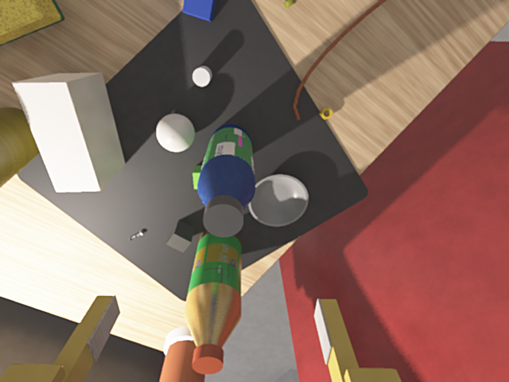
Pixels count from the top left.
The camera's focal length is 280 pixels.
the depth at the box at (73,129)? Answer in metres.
0.264m
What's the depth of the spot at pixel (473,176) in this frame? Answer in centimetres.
61.1cm
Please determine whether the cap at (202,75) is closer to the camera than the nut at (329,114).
yep
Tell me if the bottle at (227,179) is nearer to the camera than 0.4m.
yep
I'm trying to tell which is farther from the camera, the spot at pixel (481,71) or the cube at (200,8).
the spot at pixel (481,71)
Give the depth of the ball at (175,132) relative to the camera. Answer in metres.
0.301m
